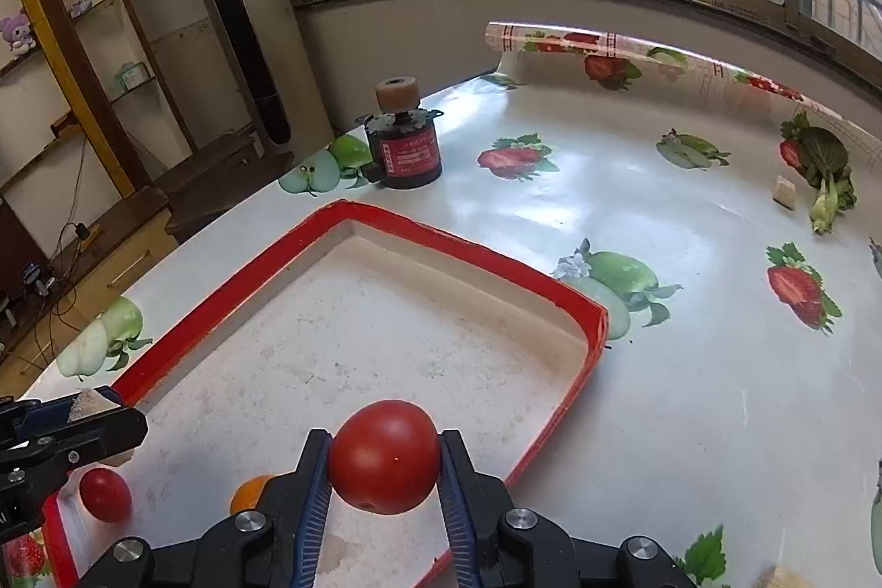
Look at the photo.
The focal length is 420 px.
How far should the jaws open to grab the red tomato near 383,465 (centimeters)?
3.0 cm
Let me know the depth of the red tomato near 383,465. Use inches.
4.1 in
